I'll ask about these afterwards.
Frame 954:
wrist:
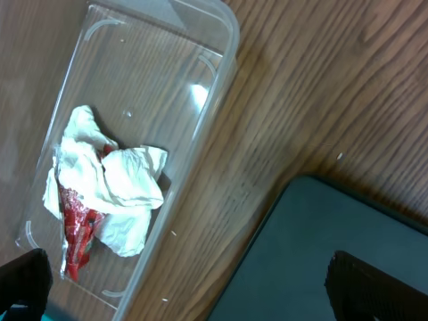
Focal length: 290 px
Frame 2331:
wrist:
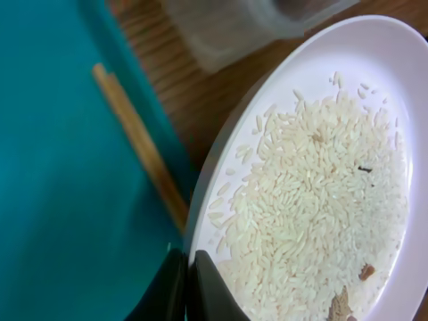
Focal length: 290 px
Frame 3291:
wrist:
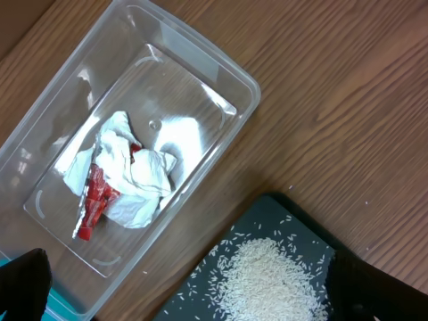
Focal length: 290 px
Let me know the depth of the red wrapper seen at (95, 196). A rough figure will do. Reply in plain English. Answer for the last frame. The red wrapper seen at (95, 196) sits 35 centimeters from the camera.
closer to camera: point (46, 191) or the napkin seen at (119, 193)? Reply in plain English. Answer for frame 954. Between point (46, 191) and the napkin seen at (119, 193), the lens is nearest to the napkin seen at (119, 193).
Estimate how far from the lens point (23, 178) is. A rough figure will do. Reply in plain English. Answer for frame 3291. By my estimate, point (23, 178) is 35 centimeters from the camera.
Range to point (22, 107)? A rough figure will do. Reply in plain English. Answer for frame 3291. In camera coordinates, point (22, 107) has a depth of 38 centimeters.
